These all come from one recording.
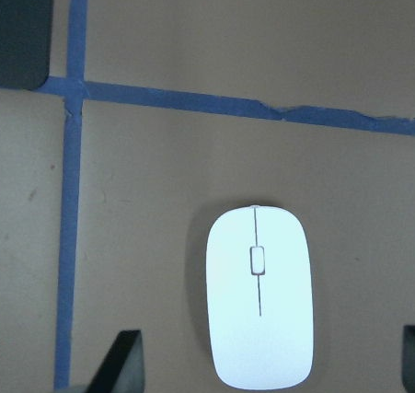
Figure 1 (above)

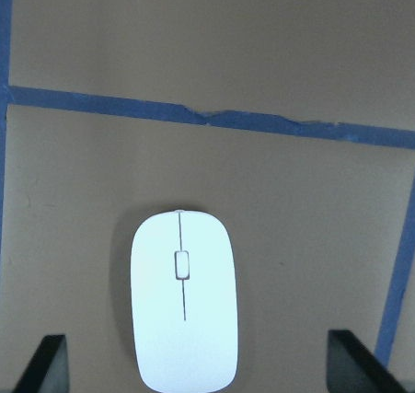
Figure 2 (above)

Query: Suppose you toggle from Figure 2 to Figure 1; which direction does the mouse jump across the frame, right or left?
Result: right
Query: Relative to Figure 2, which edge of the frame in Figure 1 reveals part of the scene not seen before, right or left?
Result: left
